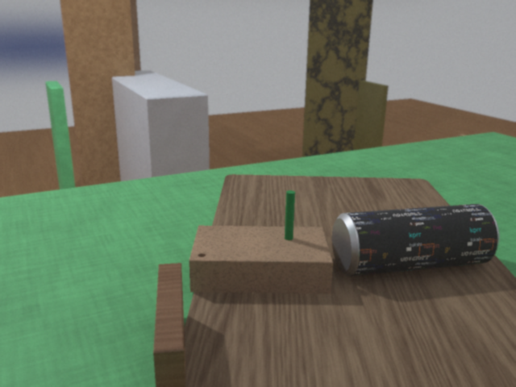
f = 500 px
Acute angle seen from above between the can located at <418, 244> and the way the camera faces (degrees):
78
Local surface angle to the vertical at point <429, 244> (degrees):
15
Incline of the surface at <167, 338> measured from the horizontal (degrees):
0
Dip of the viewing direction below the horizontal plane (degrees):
21
